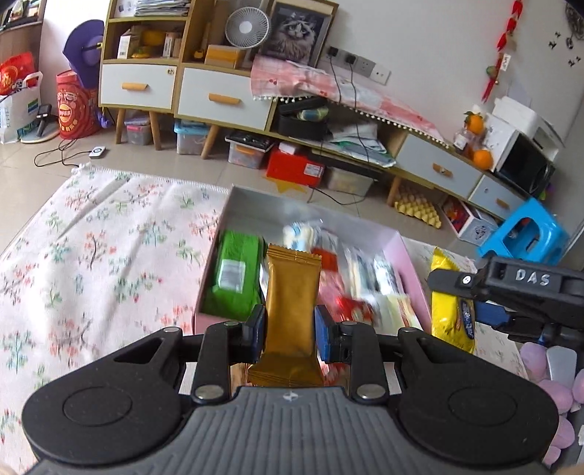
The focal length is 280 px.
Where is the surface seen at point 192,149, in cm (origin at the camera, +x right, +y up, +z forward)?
(-41.8, 37.5, 106.6)

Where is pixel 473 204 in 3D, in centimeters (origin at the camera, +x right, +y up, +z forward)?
(91.1, 17.4, 115.6)

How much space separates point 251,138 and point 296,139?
18.2 cm

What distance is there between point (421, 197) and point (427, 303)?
4.016ft

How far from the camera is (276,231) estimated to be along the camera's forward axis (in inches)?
13.95

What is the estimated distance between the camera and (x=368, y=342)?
8.5 cm

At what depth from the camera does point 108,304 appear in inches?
8.23

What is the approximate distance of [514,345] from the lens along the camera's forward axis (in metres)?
0.324

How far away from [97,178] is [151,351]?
37.1 centimetres

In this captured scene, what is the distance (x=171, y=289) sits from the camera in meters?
0.247

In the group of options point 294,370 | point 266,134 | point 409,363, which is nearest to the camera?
point 409,363

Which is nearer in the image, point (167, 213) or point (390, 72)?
point (167, 213)

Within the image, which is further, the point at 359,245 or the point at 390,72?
the point at 390,72

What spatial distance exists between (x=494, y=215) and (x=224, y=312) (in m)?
1.507

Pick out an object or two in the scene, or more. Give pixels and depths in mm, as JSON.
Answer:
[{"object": "floral rug", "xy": [108, 237], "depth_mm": 265}, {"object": "pink box", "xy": [409, 262], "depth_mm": 336}, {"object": "gold snack bar", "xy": [290, 299], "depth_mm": 148}, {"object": "green pack", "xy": [236, 277], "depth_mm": 226}]

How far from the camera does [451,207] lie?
135.0 centimetres

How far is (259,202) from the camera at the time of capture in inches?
13.56

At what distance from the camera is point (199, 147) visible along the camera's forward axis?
3.494ft
